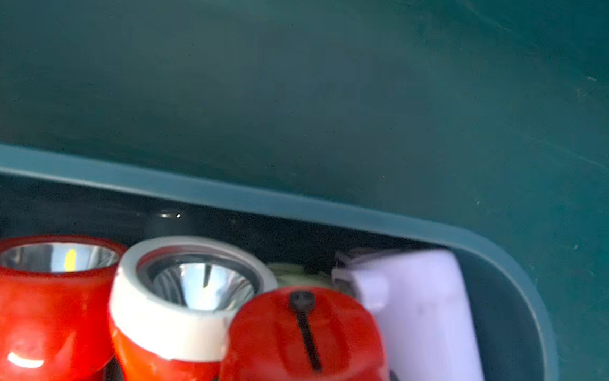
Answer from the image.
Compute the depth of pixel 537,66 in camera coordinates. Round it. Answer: It's 20 centimetres away.
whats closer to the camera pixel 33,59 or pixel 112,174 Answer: It looks like pixel 112,174 is nearer.
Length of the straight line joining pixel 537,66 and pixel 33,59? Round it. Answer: Best guess: 24 centimetres.
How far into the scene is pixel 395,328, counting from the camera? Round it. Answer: About 11 centimetres.
